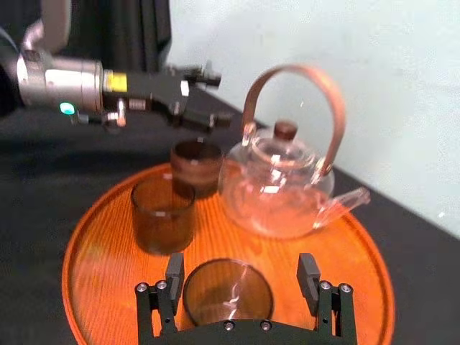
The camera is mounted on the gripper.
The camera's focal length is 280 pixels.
> Please work out how wide the teapot spout is. In cm, please. A rough figure will do.
about 2 cm
